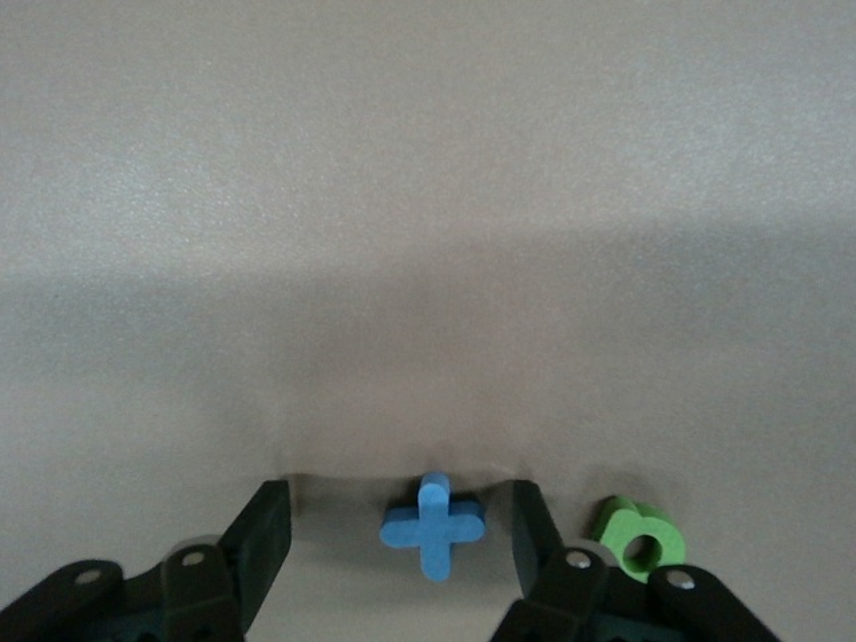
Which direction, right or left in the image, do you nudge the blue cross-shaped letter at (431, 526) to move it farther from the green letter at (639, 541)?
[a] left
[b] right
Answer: [a] left
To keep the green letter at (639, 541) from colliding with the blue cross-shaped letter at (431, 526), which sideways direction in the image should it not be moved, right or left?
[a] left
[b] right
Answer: [a] left
